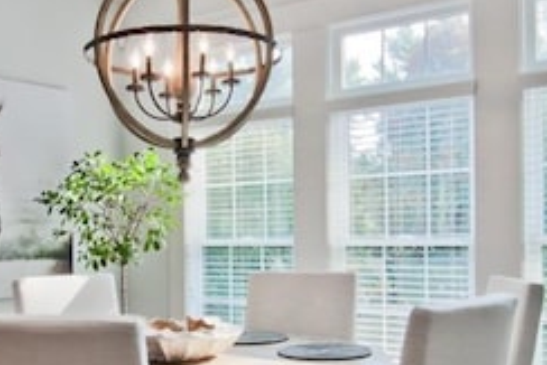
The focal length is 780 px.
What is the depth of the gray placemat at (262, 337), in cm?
310.9
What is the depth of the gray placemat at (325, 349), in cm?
268.9
